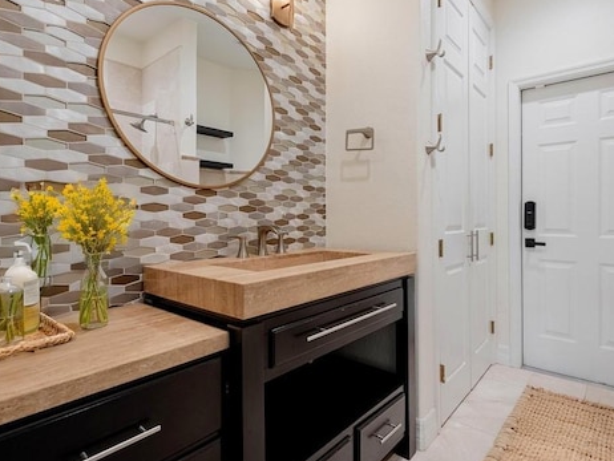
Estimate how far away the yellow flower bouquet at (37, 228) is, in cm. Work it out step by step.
Edges: (17, 188), (44, 286)
Actual size ≈ 26.6 cm
Size in the image = √((44 − 17)² + (286 − 188)²) = 102 px
Focal length ≈ 360 px
Distance = focal length × actual size / size in the image = 360 × 26.6 / 102 = 93.9 cm
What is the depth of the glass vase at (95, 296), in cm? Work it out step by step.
Edges: (93, 254), (93, 329)
Actual size ≈ 20.4 cm
Size in the image = 329 − 254 = 75 px
Distance = focal length × actual size / size in the image = 360 × 20.4 / 75 = 97.9 cm
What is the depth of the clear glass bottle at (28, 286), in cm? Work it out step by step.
Edges: (13, 253), (38, 327)
Actual size ≈ 18.9 cm
Size in the image = √((38 − 13)² + (327 − 253)²) = 78 px
Distance = focal length × actual size / size in the image = 360 × 18.9 / 78 = 87.2 cm
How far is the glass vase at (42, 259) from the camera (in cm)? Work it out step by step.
Edges: (42, 233), (41, 286)
Actual size ≈ 14.3 cm
Size in the image = √((42 − 41)² + (286 − 233)²) = 53 px
Distance = focal length × actual size / size in the image = 360 × 14.3 / 53 = 97.1 cm
